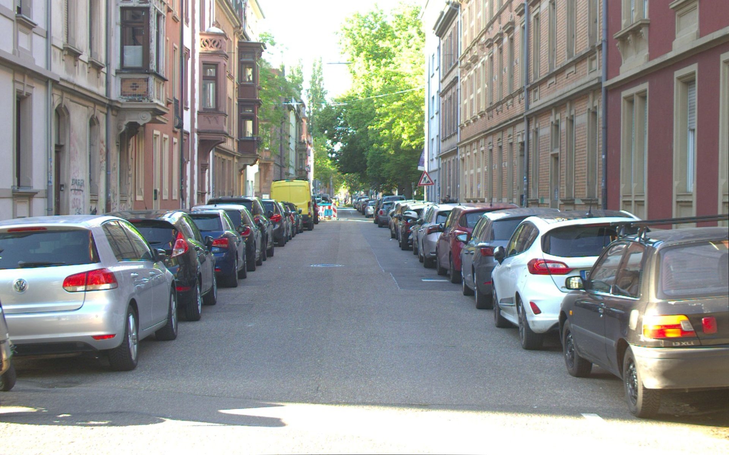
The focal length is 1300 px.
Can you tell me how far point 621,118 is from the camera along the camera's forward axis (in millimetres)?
28431

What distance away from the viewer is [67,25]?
28.1m

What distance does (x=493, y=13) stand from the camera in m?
54.6

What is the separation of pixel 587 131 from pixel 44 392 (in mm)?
23424

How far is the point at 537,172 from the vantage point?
4059cm

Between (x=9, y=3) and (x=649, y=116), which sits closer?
(x=9, y=3)

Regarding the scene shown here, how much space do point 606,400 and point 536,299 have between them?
3.13 m

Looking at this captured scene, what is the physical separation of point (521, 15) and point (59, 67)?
23.1 metres

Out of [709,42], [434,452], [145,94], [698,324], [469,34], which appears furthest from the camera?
[469,34]

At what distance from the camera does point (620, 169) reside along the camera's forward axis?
28.4 meters

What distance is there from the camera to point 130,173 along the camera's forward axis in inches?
1395

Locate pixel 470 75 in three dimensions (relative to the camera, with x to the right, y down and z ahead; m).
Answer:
(5.37, -7.29, 64.53)

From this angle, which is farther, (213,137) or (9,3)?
(213,137)

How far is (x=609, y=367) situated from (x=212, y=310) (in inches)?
335

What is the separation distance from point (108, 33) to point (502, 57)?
73.5 feet

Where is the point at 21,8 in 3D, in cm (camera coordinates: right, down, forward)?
(-633, -397, 2422)

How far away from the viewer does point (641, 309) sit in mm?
9636

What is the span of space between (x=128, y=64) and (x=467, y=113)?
34.4 metres

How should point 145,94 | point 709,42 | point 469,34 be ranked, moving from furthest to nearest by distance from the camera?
point 469,34 > point 145,94 > point 709,42

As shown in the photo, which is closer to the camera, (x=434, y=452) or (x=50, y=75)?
(x=434, y=452)

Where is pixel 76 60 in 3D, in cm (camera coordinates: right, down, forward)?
(-636, -360, 2898)

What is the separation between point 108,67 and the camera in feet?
108

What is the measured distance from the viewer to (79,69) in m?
29.3
